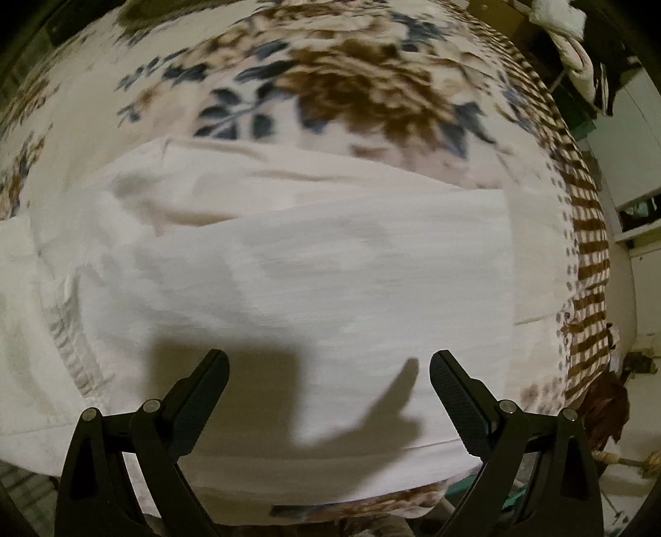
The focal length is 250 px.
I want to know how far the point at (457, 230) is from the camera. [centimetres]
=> 12.5 cm
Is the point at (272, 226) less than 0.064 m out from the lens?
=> no
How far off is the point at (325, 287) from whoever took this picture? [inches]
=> 4.4 in
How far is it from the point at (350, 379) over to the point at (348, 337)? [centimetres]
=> 2.4 cm
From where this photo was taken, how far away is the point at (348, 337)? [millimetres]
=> 117 mm
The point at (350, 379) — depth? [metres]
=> 0.122 m
